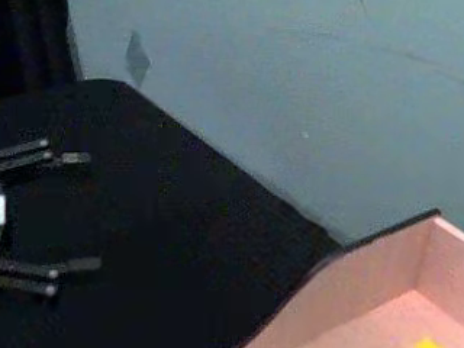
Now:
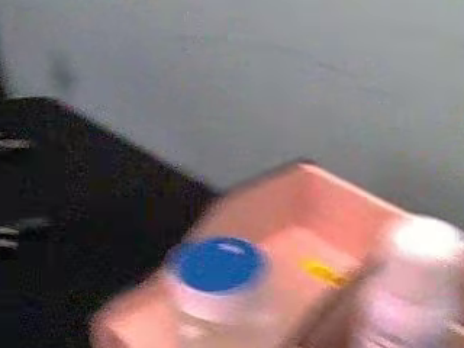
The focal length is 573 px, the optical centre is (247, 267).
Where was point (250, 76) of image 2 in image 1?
[362, 85]
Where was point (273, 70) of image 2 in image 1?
[394, 81]
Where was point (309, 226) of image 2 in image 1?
[433, 297]
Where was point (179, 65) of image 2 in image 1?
[274, 63]
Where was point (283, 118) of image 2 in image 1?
[399, 141]
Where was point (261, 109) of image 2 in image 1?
[371, 126]
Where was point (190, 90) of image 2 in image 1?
[285, 93]
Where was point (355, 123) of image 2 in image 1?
out of view
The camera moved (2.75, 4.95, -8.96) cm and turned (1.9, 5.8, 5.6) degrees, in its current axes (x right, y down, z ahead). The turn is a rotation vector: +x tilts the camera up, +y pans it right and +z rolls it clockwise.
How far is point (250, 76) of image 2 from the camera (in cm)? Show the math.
In image 1: (362, 85)
Lens distortion: small
Corrected for the turn = (362, 85) rotated by (-1.9, -5.8, -5.6) degrees = (285, 101)
Disparity in x = 285 - 250 = 35 px
Pixels from centre = 285 - 247 = 38 px
Depth = (focal length * move right - pixels from centre * move ahead) / disparity = (573 * 2.75 - 38 * (-8.96)) / 35 = (1575.75 - (-340.48)) / 35 = 1916.23 / 35 = 54.7 cm
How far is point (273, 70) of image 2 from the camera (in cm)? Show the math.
In image 1: (394, 81)
Lens distortion: small
Corrected for the turn = (394, 81) rotated by (-1.9, -5.8, -5.6) degrees = (315, 95)
Disparity in x = 315 - 273 = 42 px
Pixels from centre = 315 - 247 = 68 px
Depth = (focal length * move right - pixels from centre * move ahead) / disparity = (573 * 2.75 - 68 * (-8.96)) / 42 = (1575.75 - (-609.28)) / 42 = 2185.03 / 42 = 52.0 cm
